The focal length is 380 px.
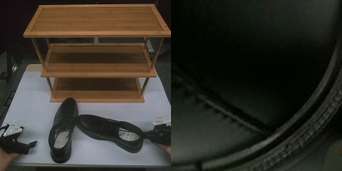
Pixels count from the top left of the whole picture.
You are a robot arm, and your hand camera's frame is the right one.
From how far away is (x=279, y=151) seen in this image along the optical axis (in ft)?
0.29

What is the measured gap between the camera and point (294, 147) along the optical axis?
0.09 metres

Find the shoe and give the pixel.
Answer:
(192, 2)

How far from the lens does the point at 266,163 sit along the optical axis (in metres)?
0.09

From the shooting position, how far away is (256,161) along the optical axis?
3.55 inches

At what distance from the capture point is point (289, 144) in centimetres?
8.9
